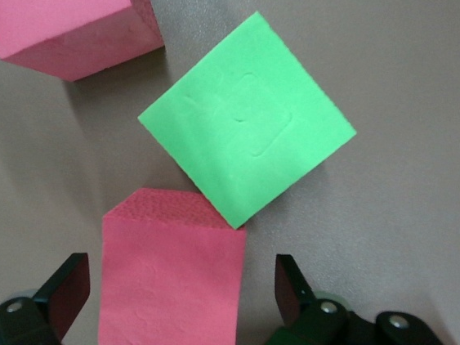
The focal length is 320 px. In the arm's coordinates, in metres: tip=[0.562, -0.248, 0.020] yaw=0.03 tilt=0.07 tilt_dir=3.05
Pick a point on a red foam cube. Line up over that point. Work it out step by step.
Red foam cube: at (171, 280)
Spot straight below the gripper: (182, 272)
Gap right in the image ≈ -0.001 m
Gap up in the image ≈ 0.011 m (measured parallel to the ground, though from here the point appears below the landing spot)
Image right, in the arm's axes = (cos(yaw), sin(yaw)) = (cos(0.03), sin(0.03)) = (1.000, 0.030)
Image up, in the arm's axes = (-sin(yaw), cos(yaw)) = (-0.030, 1.000)
Move = gap right × image right + gap up × image up = -0.001 × (1.000, 0.030) + 0.011 × (-0.030, 1.000) = (-0.001, 0.011) m
Target = tip + move = (0.562, -0.248) + (-0.001, 0.011) = (0.561, -0.237) m
Length of the move = √((-0.001)² + 0.011²) = 0.011 m
Lined up to begin with (within 0.02 m)? 0.011 < 0.02, so yes
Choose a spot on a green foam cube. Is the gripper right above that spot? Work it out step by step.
Green foam cube: at (247, 136)
Spot straight below the gripper: (182, 272)
Gap right in the image ≈ 0.032 m
Gap up in the image ≈ 0.070 m
Image right, in the arm's axes = (cos(yaw), sin(yaw)) = (cos(0.03), sin(0.03)) = (1.000, 0.030)
Image up, in the arm's axes = (-sin(yaw), cos(yaw)) = (-0.030, 1.000)
Move = gap right × image right + gap up × image up = 0.032 × (1.000, 0.030) + 0.070 × (-0.030, 1.000) = (0.030, 0.071) m
Target = tip + move = (0.562, -0.248) + (0.030, 0.071) = (0.592, -0.177) m
Length of the move = √(0.030² + 0.071²) = 0.077 m
Lined up (within 0.02 m)? 0.077 ≥ 0.02, so no
